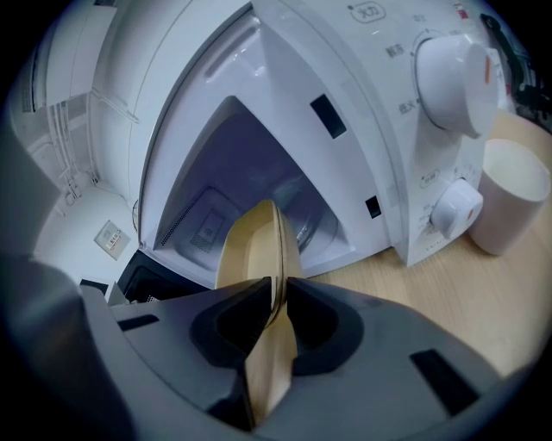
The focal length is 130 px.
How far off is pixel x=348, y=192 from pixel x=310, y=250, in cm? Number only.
11.3
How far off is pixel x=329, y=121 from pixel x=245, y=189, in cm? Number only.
37.2
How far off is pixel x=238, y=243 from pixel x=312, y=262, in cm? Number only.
12.2
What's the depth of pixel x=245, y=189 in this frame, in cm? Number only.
40.7
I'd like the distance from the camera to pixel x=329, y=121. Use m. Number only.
0.062
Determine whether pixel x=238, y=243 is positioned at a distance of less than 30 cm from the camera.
yes
